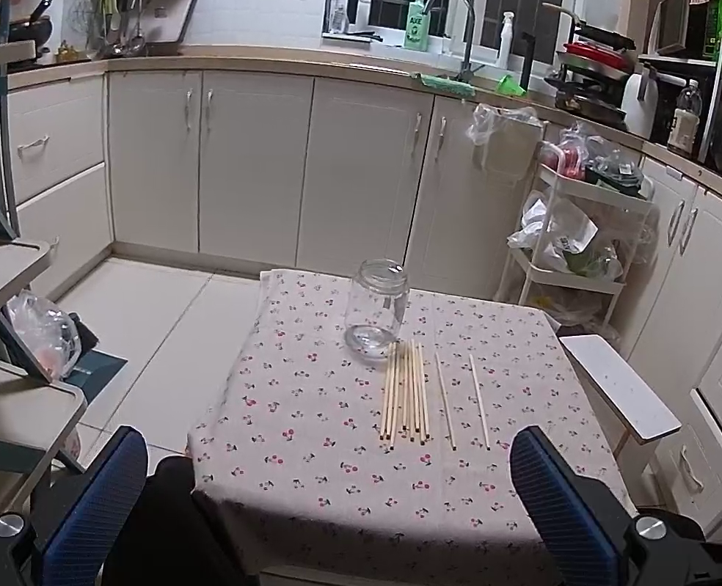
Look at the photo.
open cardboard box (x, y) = Not in view
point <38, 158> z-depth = 109 centimetres
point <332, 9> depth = 172 centimetres
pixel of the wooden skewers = <407, 390>
